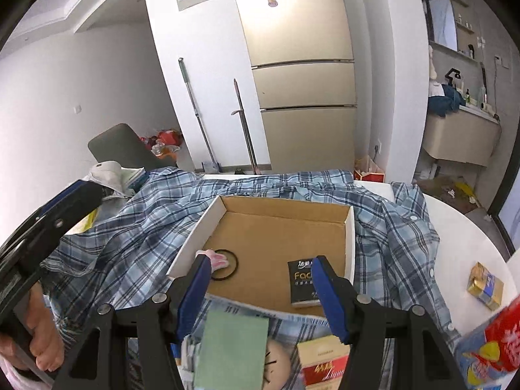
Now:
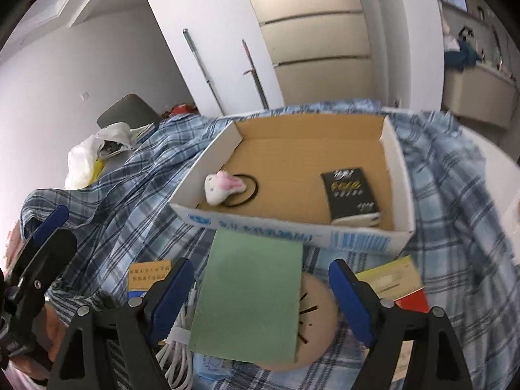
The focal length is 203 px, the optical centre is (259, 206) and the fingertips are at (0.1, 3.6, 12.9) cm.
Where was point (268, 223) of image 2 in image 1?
[245, 305]
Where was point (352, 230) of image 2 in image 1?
[302, 316]
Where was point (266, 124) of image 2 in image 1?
[248, 202]
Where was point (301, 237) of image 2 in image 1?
[268, 314]
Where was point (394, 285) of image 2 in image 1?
[329, 351]
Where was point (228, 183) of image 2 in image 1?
[215, 261]
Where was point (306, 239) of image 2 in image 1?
[272, 315]
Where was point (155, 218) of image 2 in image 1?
[153, 278]
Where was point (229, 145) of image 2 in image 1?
[216, 218]
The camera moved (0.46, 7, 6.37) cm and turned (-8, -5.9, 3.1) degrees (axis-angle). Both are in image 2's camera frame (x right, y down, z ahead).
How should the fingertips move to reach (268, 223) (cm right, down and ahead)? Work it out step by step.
Same point in image 1: (245, 305)
Lens distortion: too large to triangulate
Depth by eye ≈ 16.7 cm
Right of the camera = (x - centre x) · depth / focal length = (268 - 259) · 16.7 / 203 = 0.7 cm
Down from the camera = (y - centre y) · depth / focal length = (223 - 206) · 16.7 / 203 = 1.4 cm
Offset = (right, down, depth) - fingertips = (0.7, 1.4, 16.7) - (0.1, 3.6, 12.9) = (0.6, -2.2, 3.8) cm
Between the fingers? no
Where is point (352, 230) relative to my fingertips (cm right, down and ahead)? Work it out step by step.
Same point in image 1: (302, 316)
Lens distortion: too large to triangulate
Depth by eye ≈ 13.6 cm
Right of the camera ≈ 6.8 cm
Down from the camera ≈ 1.8 cm
Offset = (right, down, depth) - fingertips = (6.8, 1.8, 13.6) - (0.1, 3.6, 12.9) = (6.7, -1.8, 0.7) cm
Between the fingers? no
